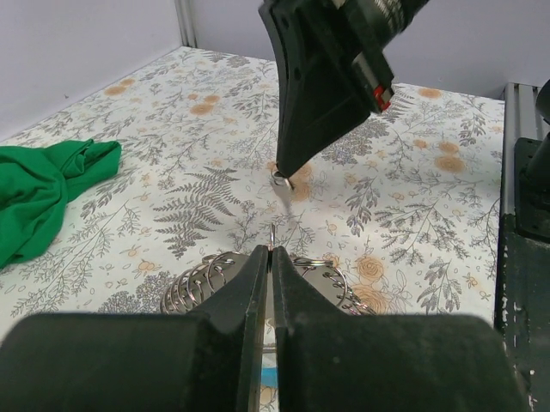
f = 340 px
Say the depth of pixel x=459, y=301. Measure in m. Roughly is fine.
Estimated at 0.30 m.
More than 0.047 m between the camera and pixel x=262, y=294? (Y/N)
Y
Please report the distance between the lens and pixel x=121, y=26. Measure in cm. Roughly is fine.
It's 68 cm away.
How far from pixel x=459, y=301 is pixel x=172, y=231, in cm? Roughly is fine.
Best guess: 30 cm.
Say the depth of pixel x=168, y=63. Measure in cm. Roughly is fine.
Roughly 73 cm.
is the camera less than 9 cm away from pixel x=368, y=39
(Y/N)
N
